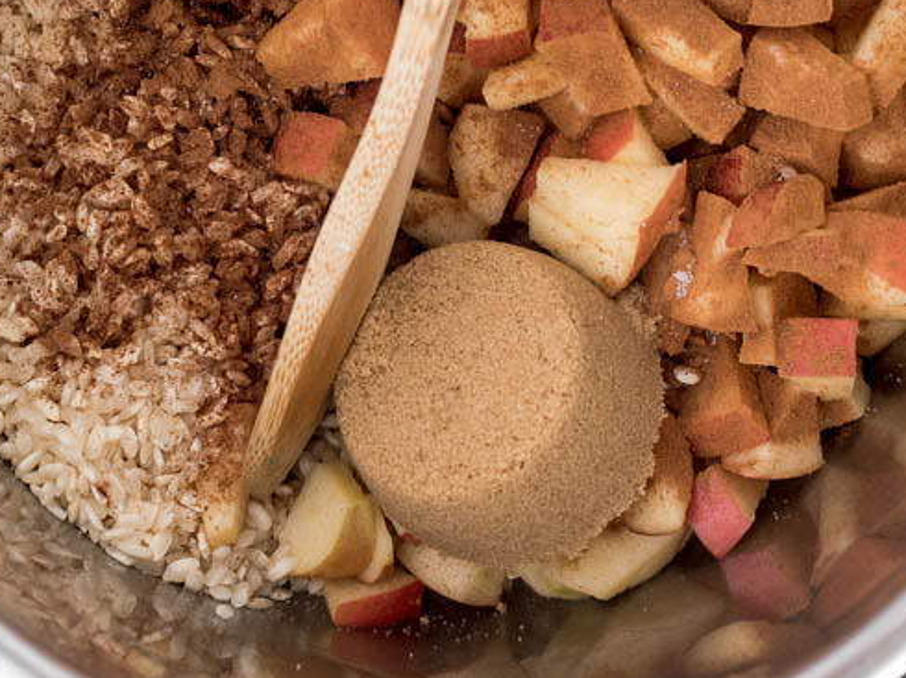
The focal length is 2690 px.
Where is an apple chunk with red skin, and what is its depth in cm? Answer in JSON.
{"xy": [605, 215], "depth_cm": 52.0}
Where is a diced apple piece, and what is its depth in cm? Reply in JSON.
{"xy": [607, 564], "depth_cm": 53.2}
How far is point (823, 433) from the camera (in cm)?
53.8
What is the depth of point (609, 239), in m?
0.52
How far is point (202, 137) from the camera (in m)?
0.53
